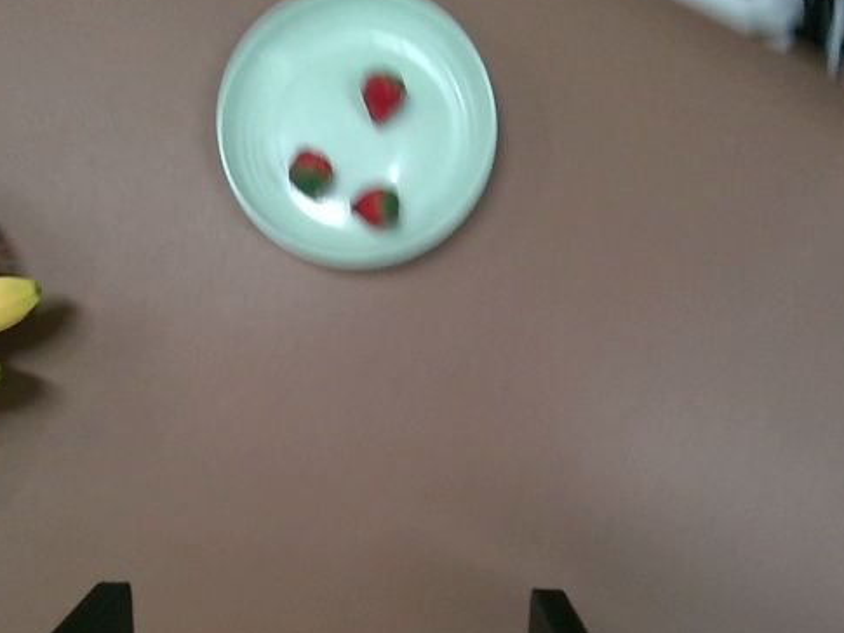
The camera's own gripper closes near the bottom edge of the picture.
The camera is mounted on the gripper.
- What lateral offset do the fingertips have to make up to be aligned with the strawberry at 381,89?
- From here, 1.5cm to the right.
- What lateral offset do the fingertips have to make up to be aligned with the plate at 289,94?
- From here, 5.3cm to the left.
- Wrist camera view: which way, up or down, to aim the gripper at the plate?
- Looks like up.
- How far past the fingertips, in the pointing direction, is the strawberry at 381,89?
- 33.0cm forward.
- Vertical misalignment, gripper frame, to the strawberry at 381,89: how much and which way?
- 23.2cm up relative to the gripper axis.
